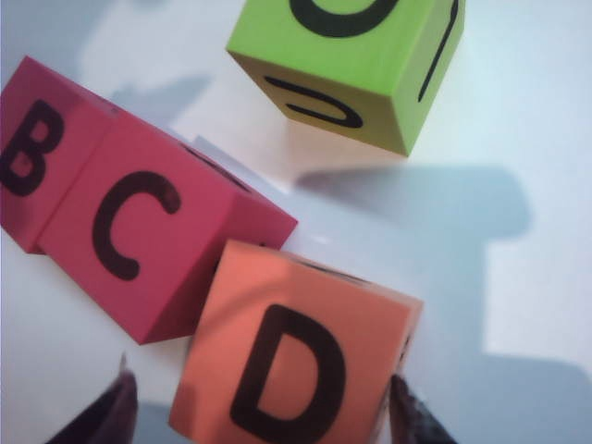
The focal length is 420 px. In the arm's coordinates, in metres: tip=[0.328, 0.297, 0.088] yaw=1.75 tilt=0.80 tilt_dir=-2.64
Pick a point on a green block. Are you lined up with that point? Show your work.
Green block: at (354, 68)
Where the gripper would land if lowered vertically: (270, 380)
Error right in the image ≈ 0.021 m
Error up in the image ≈ 0.076 m
Image right, in the arm's axes = (cos(yaw), sin(yaw)) = (cos(1.75), sin(1.75)) = (-0.178, 0.984)
Image up, in the arm's axes = (-sin(yaw), cos(yaw)) = (-0.984, -0.178)
Move = error right × image right + error up × image up = 0.021 × (-0.178, 0.984) + 0.076 × (-0.984, -0.178) = (-0.079, 0.007) m
Target = tip + move = (0.328, 0.297) + (-0.079, 0.007) = (0.249, 0.304) m
Distance to move = √((-0.079)² + 0.007²) = 0.079 m
Lined up (within 0.02 m)? 0.079 ≥ 0.02, so no
